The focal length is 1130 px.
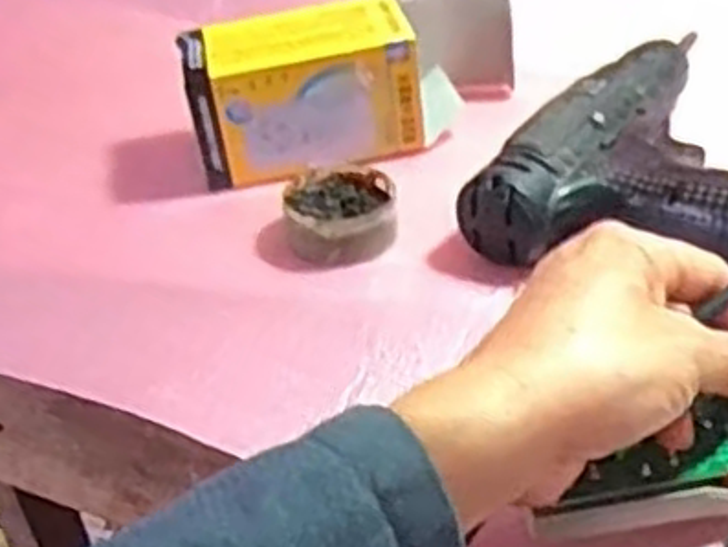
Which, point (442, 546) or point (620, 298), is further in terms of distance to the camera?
point (620, 298)

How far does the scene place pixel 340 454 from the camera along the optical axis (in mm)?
316

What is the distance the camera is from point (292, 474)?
31.3 cm

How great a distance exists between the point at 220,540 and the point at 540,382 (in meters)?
0.103

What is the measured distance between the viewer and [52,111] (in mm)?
672

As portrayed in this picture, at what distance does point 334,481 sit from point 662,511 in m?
0.148

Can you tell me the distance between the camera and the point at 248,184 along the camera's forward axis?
0.594m

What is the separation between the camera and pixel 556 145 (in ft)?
1.691

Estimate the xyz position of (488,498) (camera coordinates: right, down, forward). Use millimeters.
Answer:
(38, 68, 341)

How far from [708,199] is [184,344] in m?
0.234

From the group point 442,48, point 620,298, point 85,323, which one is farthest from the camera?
point 442,48

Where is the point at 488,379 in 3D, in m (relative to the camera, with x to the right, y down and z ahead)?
(0.037, 0.031, 0.333)

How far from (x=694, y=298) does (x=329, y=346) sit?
0.532ft

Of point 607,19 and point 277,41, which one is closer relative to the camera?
point 277,41

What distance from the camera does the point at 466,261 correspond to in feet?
1.740

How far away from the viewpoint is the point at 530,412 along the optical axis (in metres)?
0.328

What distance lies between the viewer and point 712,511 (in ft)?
1.303

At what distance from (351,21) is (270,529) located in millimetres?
353

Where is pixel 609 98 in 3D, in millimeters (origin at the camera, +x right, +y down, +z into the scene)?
(119, -85, 546)

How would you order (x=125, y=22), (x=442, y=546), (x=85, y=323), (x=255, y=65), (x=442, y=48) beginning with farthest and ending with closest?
(x=125, y=22) → (x=442, y=48) → (x=255, y=65) → (x=85, y=323) → (x=442, y=546)

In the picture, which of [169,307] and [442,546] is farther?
[169,307]

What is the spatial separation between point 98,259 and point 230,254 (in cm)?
6.7

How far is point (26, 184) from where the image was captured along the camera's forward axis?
0.612m
